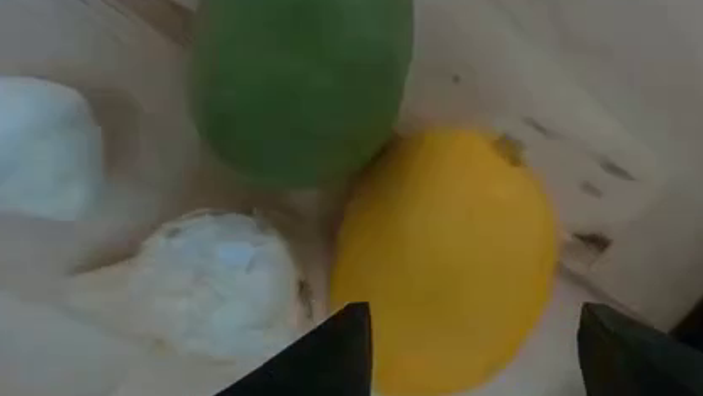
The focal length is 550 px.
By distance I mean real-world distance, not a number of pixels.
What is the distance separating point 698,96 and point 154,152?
155 millimetres

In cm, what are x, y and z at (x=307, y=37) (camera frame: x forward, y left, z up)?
(10.9, 0.8, 3.0)

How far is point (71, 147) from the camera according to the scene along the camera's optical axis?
126mm

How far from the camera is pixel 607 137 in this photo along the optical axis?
0.16 meters

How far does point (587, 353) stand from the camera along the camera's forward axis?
3.76 inches

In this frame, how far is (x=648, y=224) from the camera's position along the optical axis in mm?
171

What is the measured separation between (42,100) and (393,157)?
0.252 ft

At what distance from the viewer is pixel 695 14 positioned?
144 mm

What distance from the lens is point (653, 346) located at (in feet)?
0.25

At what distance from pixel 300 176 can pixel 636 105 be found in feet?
0.34

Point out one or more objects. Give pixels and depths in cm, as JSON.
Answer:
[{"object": "green fruit", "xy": [300, 48], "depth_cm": 10.9}, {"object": "yellow fruit", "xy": [445, 262], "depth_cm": 11.8}]

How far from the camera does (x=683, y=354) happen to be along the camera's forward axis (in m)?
0.07

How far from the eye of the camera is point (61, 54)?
0.451ft

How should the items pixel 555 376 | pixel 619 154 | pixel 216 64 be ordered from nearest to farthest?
pixel 216 64 → pixel 619 154 → pixel 555 376

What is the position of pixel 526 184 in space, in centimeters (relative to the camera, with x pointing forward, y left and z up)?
(12.0, -4.0, 0.3)

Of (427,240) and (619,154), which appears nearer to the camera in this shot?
(427,240)

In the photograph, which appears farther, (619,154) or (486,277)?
(619,154)

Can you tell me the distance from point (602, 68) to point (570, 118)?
0.02m
